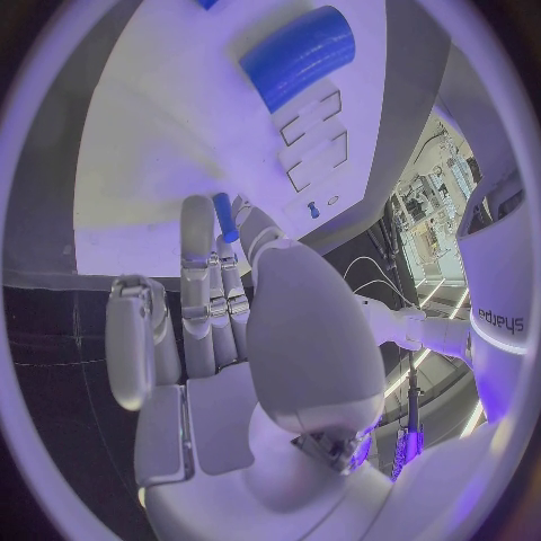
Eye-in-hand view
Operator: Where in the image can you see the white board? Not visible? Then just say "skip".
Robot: x=170, y=148
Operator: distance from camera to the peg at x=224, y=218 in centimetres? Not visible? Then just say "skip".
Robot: 13.0
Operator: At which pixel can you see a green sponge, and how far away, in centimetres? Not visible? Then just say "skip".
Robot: skip
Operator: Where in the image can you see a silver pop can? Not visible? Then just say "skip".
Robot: skip
